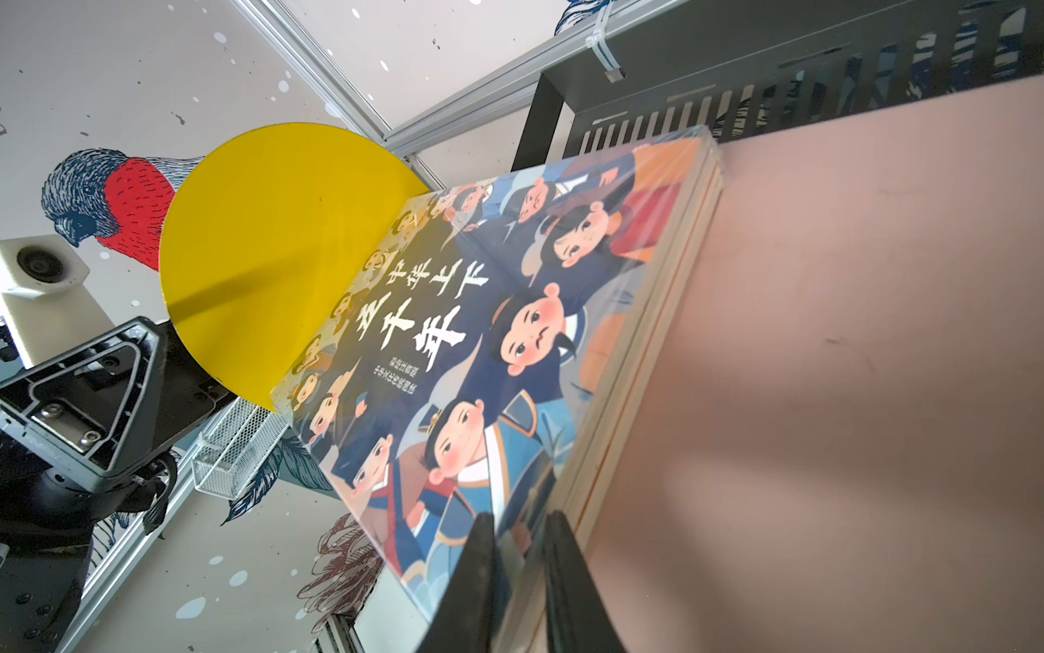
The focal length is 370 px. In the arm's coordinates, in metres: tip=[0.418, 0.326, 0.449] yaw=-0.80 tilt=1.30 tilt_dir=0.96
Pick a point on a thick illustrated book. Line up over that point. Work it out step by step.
Thick illustrated book: pixel (451, 351)
Going straight down, the gripper lands at: (519, 532)
Error right in the image: about -0.031 m
Error up in the image: about 0.069 m
Image right, in the arm's axes = (cos(yaw), sin(yaw)) = (cos(-0.80), sin(-0.80)) = (0.697, -0.717)
Image up, in the arm's axes = (-sin(yaw), cos(yaw)) = (0.717, 0.697)
Move = error right * image right + error up * image up = -0.031 * (0.697, -0.717) + 0.069 * (0.717, 0.697) = (0.028, 0.070) m
Target = tip + move = (0.418, 0.326) + (0.028, 0.070) = (0.446, 0.396) m
Length of the move = sqrt(0.028^2 + 0.070^2) = 0.075 m
Lined up before moving (within 0.02 m)? 0.075 >= 0.02, so no
